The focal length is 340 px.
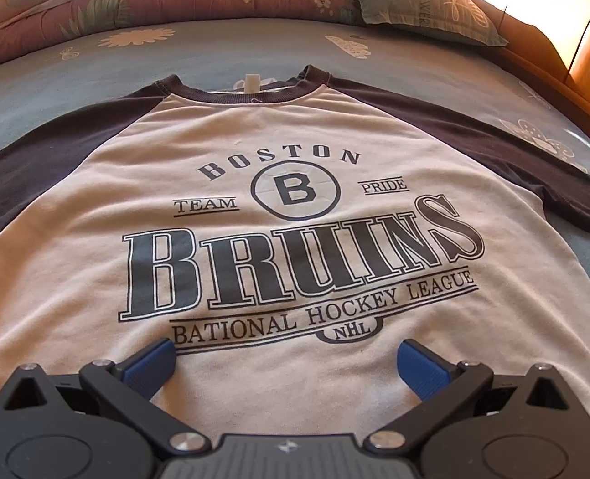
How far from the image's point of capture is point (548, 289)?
198 mm

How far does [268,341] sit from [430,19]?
82.9cm

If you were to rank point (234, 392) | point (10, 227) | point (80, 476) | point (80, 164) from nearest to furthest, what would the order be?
point (80, 476)
point (234, 392)
point (10, 227)
point (80, 164)

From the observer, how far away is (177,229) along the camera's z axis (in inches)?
7.84

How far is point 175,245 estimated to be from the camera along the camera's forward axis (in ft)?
0.623

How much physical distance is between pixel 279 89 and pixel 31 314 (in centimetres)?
30.7

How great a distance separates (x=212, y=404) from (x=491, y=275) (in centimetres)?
18.5

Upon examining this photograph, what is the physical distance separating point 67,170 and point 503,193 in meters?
0.365

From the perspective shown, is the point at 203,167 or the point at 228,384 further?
the point at 203,167

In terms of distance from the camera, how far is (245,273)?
181 mm

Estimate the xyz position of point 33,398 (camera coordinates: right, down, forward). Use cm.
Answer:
(-7.5, 4.4, 6.7)

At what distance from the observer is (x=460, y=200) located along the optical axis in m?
0.249

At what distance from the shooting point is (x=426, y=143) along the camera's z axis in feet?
0.985

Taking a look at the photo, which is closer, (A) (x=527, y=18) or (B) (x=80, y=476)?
(B) (x=80, y=476)

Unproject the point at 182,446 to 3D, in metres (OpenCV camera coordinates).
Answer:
(-0.022, 0.041, 0.056)

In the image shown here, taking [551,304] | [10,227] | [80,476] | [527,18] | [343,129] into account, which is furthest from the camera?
[527,18]

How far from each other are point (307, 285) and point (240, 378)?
0.206 feet

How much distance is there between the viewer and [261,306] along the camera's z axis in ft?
0.552

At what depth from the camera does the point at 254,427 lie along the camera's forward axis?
125 millimetres

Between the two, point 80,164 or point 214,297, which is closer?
point 214,297

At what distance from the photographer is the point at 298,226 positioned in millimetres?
209

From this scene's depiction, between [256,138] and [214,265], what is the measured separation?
0.456 ft

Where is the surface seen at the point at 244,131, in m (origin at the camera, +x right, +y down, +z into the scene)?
(-0.043, -0.095, 0.283)
